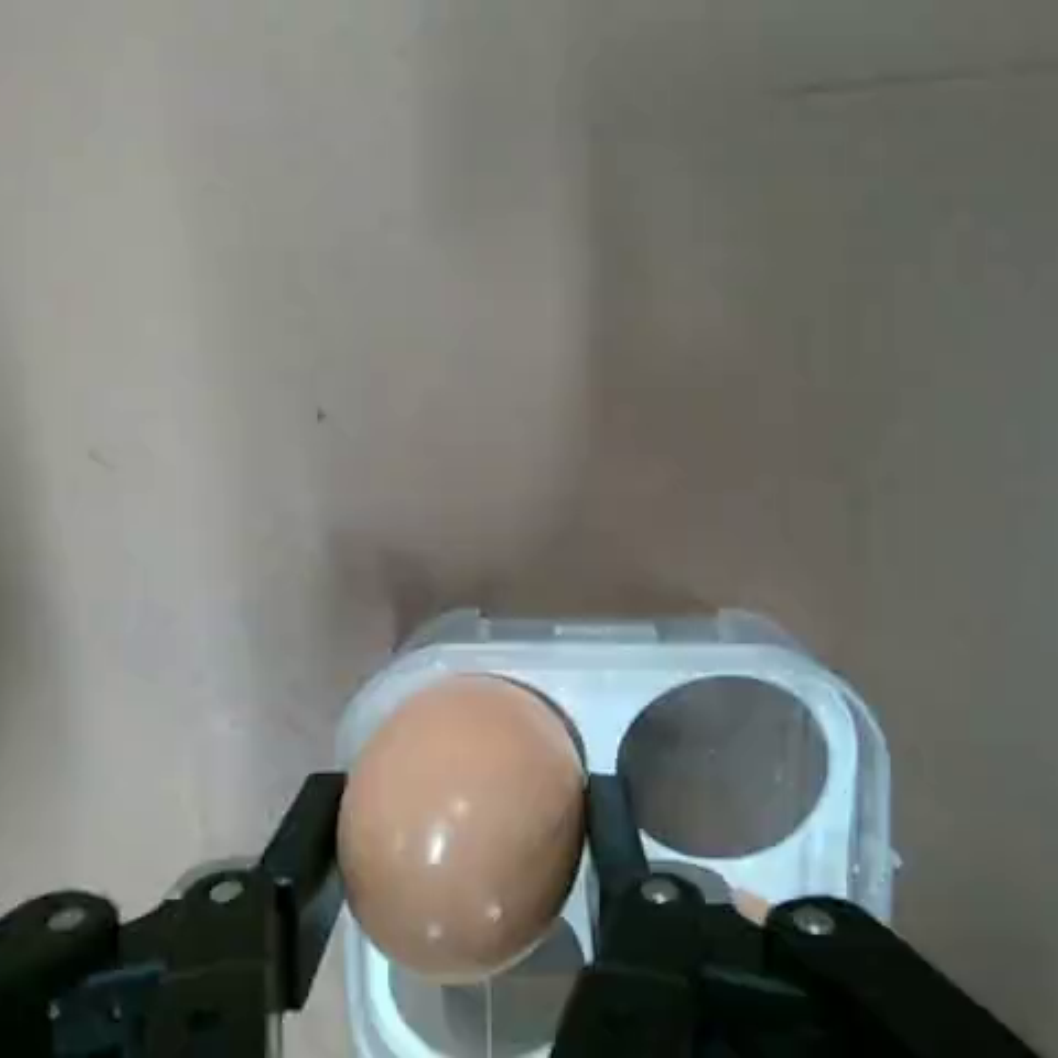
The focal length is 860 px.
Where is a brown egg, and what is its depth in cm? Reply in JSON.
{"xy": [461, 827], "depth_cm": 12.8}
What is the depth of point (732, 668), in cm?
16.4
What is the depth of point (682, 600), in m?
0.19
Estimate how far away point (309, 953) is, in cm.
12.1
